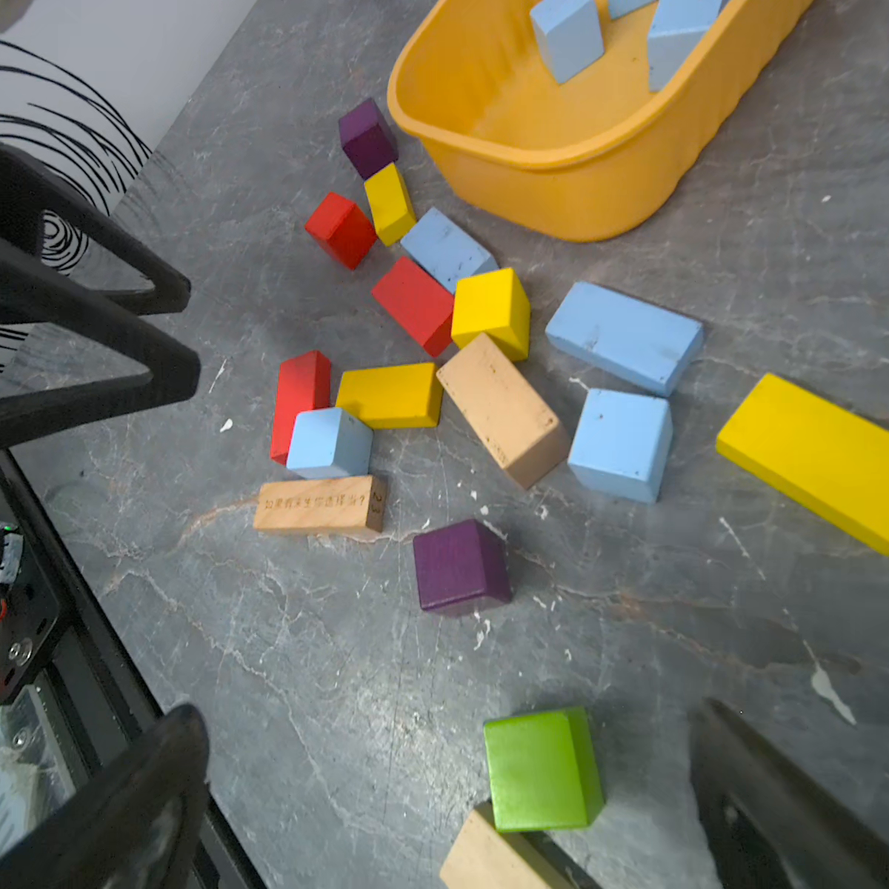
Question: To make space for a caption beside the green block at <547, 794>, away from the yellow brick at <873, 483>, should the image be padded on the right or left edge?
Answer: left

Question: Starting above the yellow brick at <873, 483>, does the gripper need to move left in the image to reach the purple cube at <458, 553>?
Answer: yes

